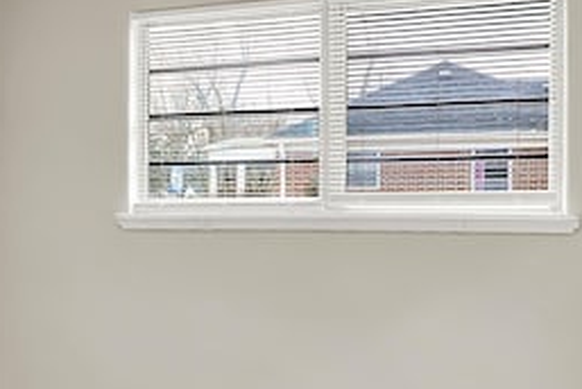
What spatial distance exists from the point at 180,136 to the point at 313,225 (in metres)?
0.74

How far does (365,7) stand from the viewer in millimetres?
3441

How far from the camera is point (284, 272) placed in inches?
135

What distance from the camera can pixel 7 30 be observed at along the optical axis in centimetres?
371

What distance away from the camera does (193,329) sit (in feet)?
11.6

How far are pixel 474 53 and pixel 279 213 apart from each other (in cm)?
97

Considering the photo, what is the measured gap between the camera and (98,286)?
3619 mm

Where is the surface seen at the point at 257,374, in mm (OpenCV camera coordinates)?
(-150, 739, 3465)

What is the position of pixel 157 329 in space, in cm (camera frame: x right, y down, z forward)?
(-58, 58, 356)

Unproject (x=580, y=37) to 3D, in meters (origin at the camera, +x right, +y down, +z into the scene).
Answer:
(1.01, -0.57, 3.20)

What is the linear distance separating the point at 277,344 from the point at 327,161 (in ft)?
2.54

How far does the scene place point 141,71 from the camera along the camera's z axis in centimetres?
367

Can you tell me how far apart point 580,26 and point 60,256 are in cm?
229

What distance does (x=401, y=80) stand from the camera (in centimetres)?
343

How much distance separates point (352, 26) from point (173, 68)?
0.80 meters

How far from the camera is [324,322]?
3403 mm

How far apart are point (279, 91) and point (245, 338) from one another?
1047 millimetres

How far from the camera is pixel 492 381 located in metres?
3.29
